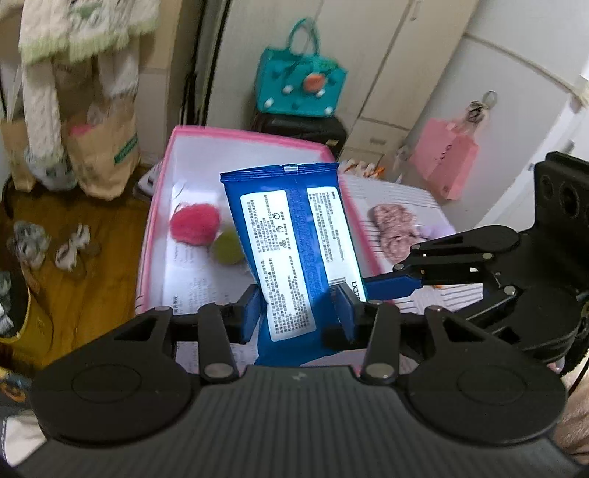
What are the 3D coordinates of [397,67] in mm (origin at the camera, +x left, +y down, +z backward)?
(-445, -710, -1020)

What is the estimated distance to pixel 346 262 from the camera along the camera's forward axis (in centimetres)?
17.3

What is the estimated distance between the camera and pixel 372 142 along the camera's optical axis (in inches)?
52.91

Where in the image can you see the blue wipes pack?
(295, 243)

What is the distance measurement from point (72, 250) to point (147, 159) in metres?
0.606

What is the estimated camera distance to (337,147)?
104.1 cm

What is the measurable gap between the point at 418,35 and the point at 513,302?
1.249 metres

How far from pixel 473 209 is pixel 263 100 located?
2.975ft

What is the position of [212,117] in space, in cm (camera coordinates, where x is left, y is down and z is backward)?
(34.9, -45.1, -103.0)

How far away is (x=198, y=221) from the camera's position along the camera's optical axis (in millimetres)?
307

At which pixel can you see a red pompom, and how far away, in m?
(194, 224), 0.305 m

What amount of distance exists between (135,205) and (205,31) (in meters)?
0.841

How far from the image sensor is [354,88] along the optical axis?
3.531 feet

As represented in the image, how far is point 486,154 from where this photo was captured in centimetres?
87.9

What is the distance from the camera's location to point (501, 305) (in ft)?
0.355

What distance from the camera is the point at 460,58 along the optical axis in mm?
967

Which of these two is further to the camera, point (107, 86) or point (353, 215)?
point (107, 86)

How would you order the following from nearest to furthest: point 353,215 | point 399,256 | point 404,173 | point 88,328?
point 353,215, point 399,256, point 88,328, point 404,173

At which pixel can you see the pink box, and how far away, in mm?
(155, 228), 211 mm

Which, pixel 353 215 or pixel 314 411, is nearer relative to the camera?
pixel 314 411
